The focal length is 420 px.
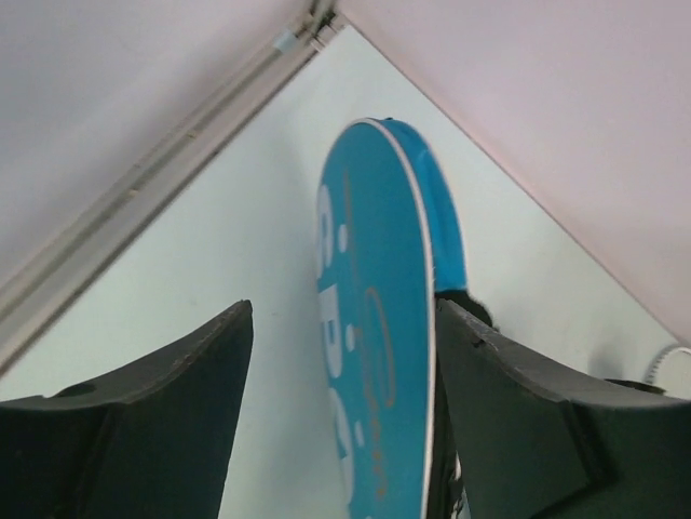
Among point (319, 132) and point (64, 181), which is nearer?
point (64, 181)

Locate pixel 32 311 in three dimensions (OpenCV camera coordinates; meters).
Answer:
(-0.258, 0.040, 0.341)

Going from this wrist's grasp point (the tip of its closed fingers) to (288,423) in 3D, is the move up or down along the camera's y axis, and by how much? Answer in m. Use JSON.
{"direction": "down", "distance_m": 0.133}

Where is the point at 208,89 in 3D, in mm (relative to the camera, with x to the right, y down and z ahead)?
(-141, -174, 421)

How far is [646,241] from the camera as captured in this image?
1.748 ft

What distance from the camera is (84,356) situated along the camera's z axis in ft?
1.126

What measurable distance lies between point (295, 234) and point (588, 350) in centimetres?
42.5

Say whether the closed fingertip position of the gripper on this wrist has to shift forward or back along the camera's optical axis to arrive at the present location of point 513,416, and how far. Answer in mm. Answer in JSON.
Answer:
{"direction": "back", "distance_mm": 67}

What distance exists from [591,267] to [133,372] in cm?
63.6

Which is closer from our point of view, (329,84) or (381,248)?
(381,248)

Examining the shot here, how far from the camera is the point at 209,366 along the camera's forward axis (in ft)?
0.343

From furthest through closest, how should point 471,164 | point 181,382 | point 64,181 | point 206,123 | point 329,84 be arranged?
1. point 471,164
2. point 329,84
3. point 206,123
4. point 64,181
5. point 181,382

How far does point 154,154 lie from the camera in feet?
1.324

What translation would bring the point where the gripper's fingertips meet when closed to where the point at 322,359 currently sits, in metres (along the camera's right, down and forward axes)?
(-0.025, 0.078, 0.268)

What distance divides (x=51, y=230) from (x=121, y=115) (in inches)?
4.48

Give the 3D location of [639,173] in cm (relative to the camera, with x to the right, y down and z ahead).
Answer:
(32.4, -9.9, 46.6)

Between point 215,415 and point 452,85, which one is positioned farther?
point 452,85

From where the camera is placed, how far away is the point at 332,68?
1.595ft

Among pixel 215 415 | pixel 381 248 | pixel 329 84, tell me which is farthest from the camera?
pixel 329 84

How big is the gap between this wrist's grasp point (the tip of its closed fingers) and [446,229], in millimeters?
84

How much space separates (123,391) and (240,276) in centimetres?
33.5

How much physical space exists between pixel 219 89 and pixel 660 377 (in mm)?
698

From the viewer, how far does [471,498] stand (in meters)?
0.111

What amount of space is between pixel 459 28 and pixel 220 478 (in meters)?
0.477

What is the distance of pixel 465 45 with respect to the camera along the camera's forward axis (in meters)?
0.457

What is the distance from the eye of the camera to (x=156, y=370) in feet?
0.287

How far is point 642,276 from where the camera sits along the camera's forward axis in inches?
22.92
